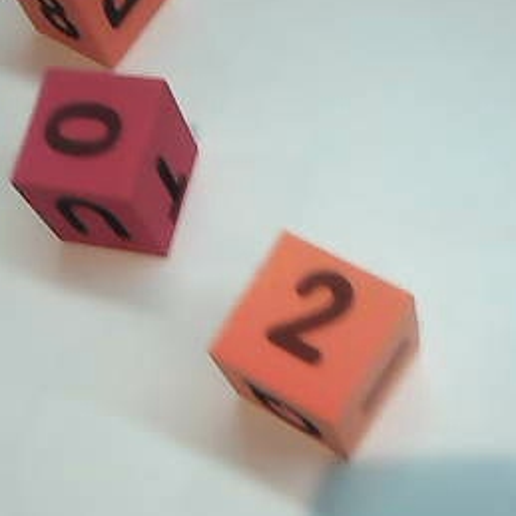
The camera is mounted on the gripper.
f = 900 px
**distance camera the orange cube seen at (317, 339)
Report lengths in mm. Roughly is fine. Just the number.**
296

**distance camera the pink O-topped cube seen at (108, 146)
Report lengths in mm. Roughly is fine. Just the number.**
339

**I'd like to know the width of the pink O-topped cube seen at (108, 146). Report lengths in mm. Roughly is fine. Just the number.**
67

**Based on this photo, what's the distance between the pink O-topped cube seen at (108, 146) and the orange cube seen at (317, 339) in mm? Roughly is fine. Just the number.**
112

